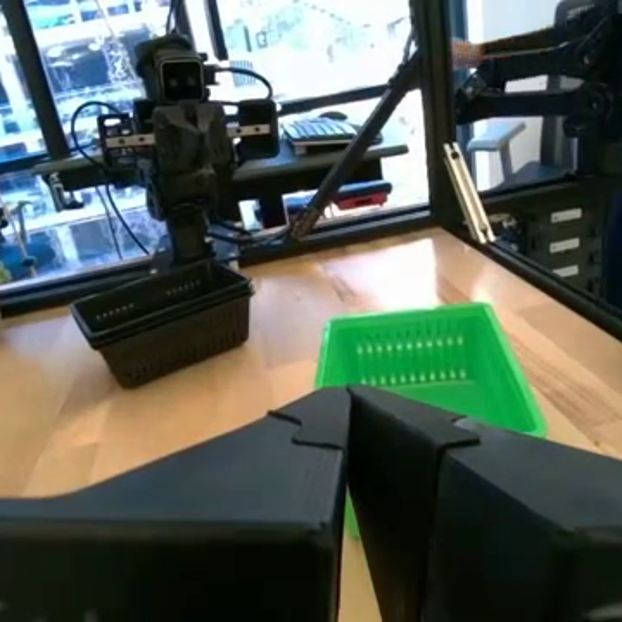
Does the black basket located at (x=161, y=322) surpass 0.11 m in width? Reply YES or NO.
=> YES.
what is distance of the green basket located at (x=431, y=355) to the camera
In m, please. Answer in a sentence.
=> Looking through the camera, the green basket located at (x=431, y=355) is about 0.409 m away.
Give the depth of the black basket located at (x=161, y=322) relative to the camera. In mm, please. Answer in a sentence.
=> The distance from the camera to the black basket located at (x=161, y=322) is 509 mm.
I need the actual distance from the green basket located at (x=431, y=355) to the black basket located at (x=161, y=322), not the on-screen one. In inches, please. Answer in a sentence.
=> The Euclidean distance from the green basket located at (x=431, y=355) to the black basket located at (x=161, y=322) measures 9.6 in.
